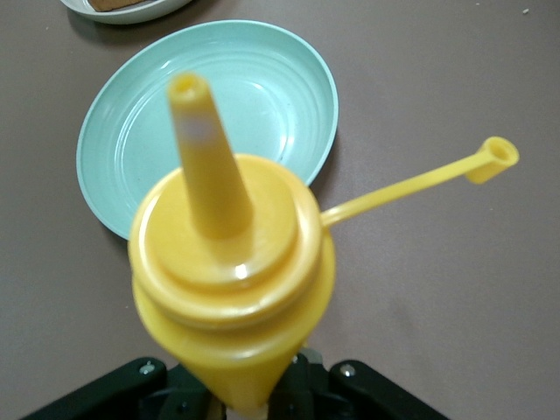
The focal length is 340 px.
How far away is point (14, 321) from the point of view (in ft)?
0.783

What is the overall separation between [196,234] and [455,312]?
18.0 centimetres

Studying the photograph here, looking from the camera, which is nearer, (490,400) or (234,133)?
(490,400)

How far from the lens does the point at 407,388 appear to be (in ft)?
0.598

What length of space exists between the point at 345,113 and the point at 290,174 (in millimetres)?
196

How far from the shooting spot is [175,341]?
0.067 meters

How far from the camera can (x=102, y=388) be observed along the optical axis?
0.332ft

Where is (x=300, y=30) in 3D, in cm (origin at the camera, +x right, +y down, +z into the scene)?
(1.6, -16.2, 30.0)

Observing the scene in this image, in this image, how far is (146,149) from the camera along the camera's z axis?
269 millimetres

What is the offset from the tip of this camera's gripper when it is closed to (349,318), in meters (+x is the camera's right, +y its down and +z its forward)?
(0.051, 0.004, 0.037)

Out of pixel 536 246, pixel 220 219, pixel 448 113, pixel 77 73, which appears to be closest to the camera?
pixel 220 219

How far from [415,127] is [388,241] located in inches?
3.50

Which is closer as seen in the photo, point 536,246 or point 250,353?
point 250,353

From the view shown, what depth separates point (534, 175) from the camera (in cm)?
21.4

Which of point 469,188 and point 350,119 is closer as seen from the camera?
point 469,188

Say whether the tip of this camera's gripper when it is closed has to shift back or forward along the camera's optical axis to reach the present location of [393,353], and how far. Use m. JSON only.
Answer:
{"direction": "forward", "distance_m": 0.026}

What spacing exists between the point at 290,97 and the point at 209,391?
0.220 meters

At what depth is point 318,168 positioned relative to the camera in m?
0.209

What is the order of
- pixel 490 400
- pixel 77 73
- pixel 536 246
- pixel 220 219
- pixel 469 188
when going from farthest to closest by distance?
pixel 77 73, pixel 469 188, pixel 536 246, pixel 490 400, pixel 220 219

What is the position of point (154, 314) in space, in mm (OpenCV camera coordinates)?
(-26, 21, 68)

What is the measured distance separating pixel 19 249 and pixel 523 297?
349 mm

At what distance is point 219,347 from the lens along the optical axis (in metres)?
0.067

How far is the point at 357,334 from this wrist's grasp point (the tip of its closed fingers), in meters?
0.065

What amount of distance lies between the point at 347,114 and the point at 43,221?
25.4 cm

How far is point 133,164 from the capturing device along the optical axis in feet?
0.868

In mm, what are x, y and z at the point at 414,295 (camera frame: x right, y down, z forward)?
(78, 50, 200)

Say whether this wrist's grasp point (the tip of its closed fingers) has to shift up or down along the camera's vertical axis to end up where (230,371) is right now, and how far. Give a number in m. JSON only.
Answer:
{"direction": "up", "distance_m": 0.026}
